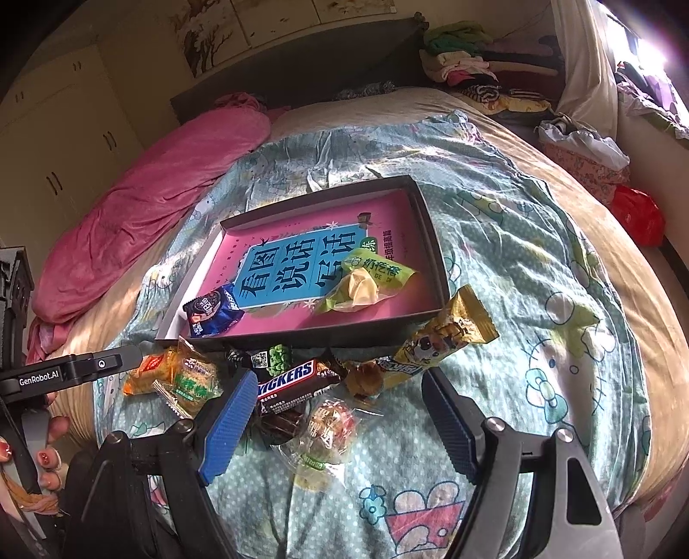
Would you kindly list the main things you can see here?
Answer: I can see a bed with a patterned cover, a shallow box, several wrapped snacks, pink bedding, folded fabrics, cabinets, a curtain, bags and a gripper.
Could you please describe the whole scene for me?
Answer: This is a bedroom seen from a gripper held over a bed with a light blue patterned cover. Wrapped snacks lie in and around an open shallow box with a pink inside, and there is bedding to the left and a pile of folded fabrics at the back. Pale cabinets stand on the left, and bright light comes in at the upper right.
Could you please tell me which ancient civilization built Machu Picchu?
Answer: The Inca
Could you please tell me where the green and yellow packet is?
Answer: The green and yellow packet is in the shallow box, on top of its pink inside.
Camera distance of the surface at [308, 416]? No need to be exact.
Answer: about 18 centimetres
